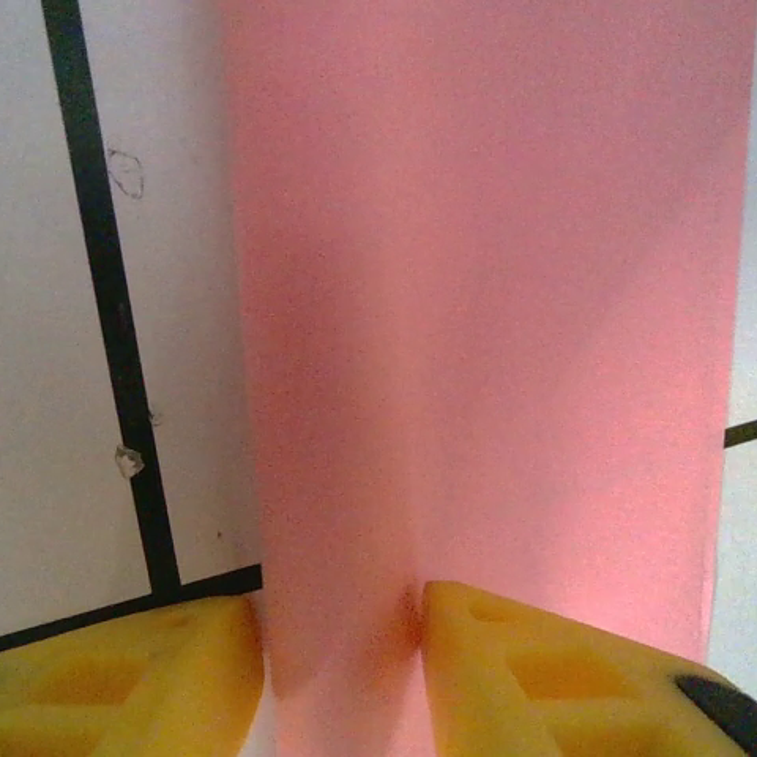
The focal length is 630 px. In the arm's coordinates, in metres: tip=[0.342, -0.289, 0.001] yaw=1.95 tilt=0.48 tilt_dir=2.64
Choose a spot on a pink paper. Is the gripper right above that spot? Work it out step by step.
Pink paper: at (477, 316)
Going straight down, the gripper lands at: (325, 609)
Error right in the picture ≈ 0.024 m
Error up in the picture ≈ 0.043 m
Picture right, in the arm's axes = (cos(yaw), sin(yaw)) = (cos(1.95), sin(1.95)) = (-0.370, 0.929)
Picture up, in the arm's axes = (-sin(yaw), cos(yaw)) = (-0.929, -0.370)
Move = error right * picture right + error up * picture up = 0.024 * (-0.370, 0.929) + 0.043 * (-0.929, -0.370) = (-0.049, 0.006) m
New position = tip + move = (0.342, -0.289) + (-0.049, 0.006) = (0.293, -0.283) m
Length of the move = sqrt((-0.049)^2 + 0.006^2) = 0.049 m
Lined up (within 0.02 m)? 0.049 >= 0.02, so no
